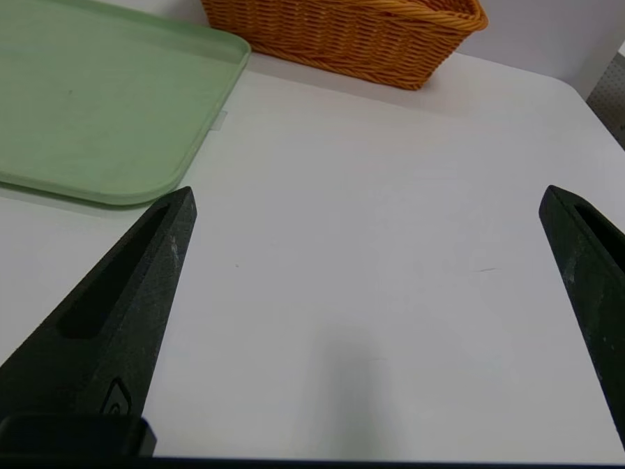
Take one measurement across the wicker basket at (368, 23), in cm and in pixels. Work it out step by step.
Physical span ≈ 25.1 cm
Edges: (216, 27), (483, 27)
Apparent span = 483 − 216 = 267 px
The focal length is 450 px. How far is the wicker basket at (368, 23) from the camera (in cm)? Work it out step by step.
Depth = focal length × physical span ÷ apparent span = 450 × 25.1 ÷ 267 = 42.3 cm
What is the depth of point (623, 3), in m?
0.544
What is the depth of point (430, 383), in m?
0.214
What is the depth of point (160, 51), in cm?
40.7
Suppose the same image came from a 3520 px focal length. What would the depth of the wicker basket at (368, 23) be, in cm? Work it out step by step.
Depth = focal length × physical span ÷ apparent span = 3520 × 25.1 ÷ 267 = 330.9 cm
